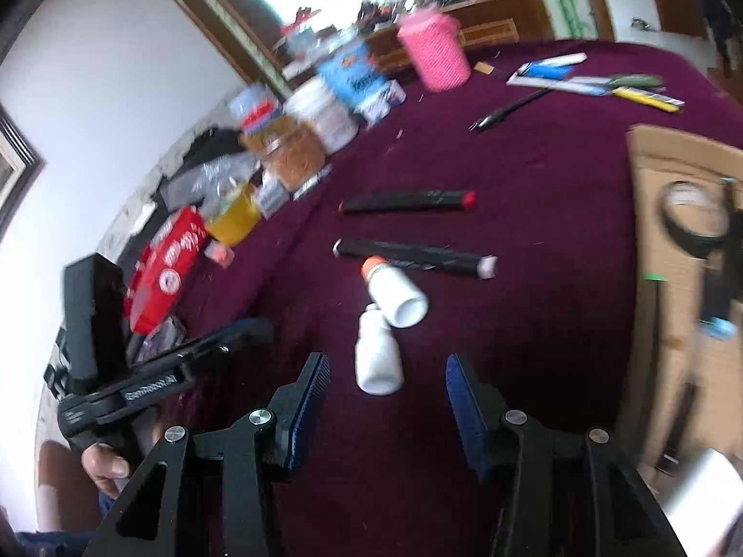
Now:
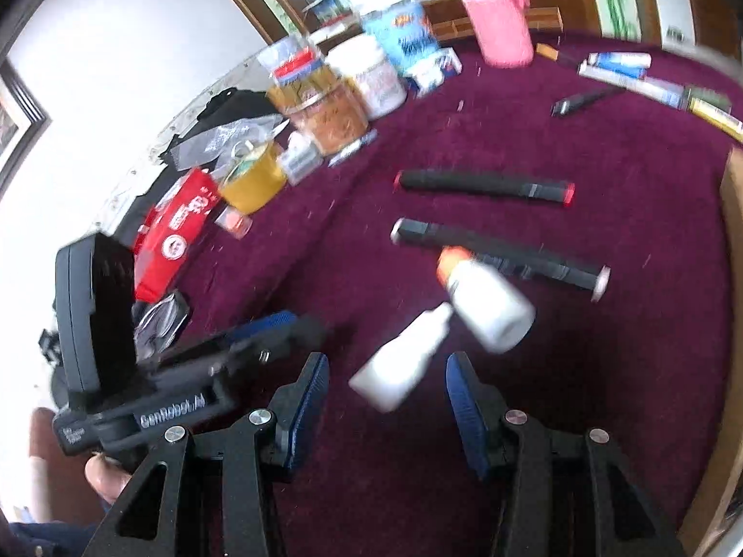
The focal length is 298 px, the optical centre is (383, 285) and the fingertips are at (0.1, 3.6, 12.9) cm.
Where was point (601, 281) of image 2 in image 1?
[485, 267]
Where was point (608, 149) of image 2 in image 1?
[521, 151]
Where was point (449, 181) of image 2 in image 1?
[377, 203]
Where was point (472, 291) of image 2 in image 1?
[381, 287]
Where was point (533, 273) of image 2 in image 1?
[433, 269]
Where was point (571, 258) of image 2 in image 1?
[466, 252]
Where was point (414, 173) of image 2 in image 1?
[354, 199]
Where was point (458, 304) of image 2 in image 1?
[374, 299]
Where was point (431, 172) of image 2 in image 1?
[367, 196]
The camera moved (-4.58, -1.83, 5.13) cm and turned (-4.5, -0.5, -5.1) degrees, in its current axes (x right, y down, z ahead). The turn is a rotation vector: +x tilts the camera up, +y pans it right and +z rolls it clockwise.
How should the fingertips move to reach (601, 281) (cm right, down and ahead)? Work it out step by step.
In image 1: (485, 267)
Lens distortion: too large to triangulate
Estimated depth ≈ 12.4 cm
Right of the camera ≈ 11.3 cm
Down from the camera ≈ -0.2 cm
From the fingertips = (right, down, depth) − fingertips = (11.3, -0.2, 12.4) − (0.1, 3.6, 12.9) = (11.2, -3.8, -0.5) cm
If I closed now, would that point be between the fingertips? no
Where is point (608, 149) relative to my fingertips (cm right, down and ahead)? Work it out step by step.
In image 1: (521, 151)
Lens distortion: too large to triangulate
Estimated depth ≈ 17.6 cm
Right of the camera ≈ 18.9 cm
Down from the camera ≈ -11.5 cm
From the fingertips = (right, down, depth) − fingertips = (18.9, -11.5, 17.6) − (0.1, 3.6, 12.9) = (18.8, -15.1, 4.7) cm
If I closed now, would that point be between the fingertips? no
